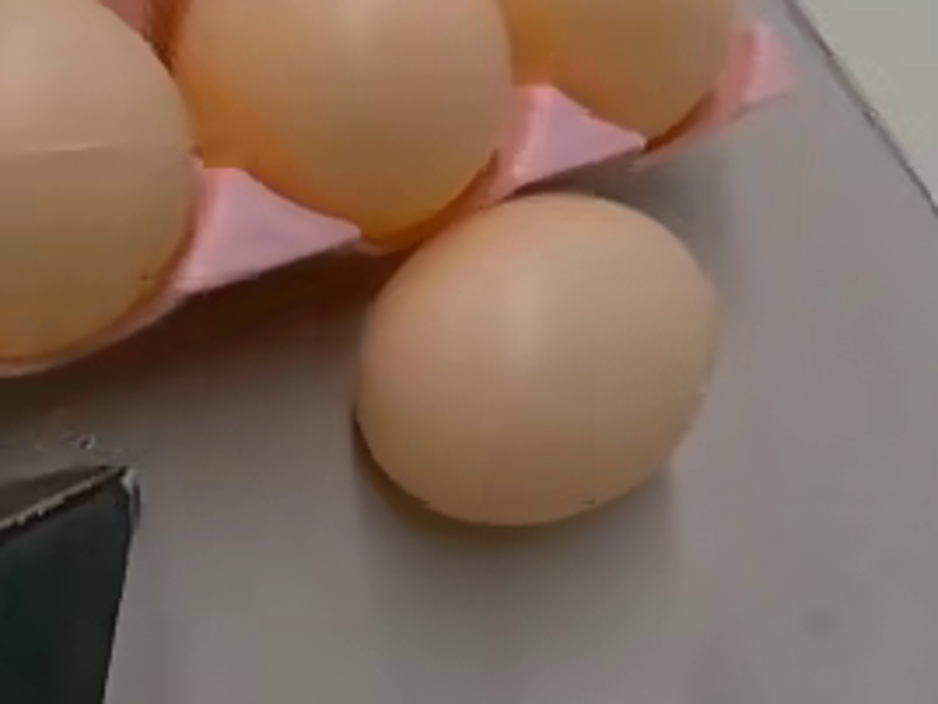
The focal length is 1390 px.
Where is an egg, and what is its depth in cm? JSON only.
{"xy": [540, 344], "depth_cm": 15.2}
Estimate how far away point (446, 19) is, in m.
0.152
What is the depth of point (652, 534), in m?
0.186
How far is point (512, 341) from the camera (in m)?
0.152
